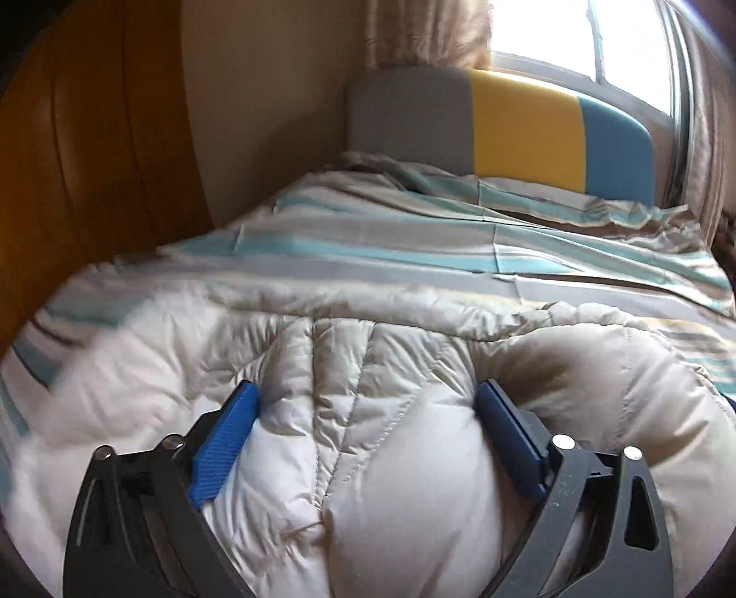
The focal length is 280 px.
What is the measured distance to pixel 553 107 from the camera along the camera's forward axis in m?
0.56

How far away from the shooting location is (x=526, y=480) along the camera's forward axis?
63 mm

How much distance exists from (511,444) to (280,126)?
1.35 meters

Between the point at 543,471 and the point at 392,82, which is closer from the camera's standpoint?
the point at 543,471

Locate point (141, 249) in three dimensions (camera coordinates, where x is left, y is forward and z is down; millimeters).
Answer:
(1041, 964, -271)

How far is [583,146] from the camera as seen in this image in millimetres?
580

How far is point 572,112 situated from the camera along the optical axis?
54.5 centimetres

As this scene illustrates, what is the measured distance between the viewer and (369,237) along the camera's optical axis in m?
0.44

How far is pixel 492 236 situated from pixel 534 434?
0.42 metres

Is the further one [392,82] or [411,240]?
[392,82]

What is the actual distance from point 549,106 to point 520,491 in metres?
0.97

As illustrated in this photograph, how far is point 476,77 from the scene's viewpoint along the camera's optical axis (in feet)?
1.92

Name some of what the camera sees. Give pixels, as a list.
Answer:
- wooden wardrobe (83, 151)

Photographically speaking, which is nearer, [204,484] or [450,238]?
[204,484]

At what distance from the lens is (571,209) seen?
0.65 meters

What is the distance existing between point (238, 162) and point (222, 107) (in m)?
0.32

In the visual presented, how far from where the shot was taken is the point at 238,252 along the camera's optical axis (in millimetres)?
428

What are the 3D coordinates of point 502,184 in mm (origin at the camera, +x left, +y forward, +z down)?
(-371, 673, -344)
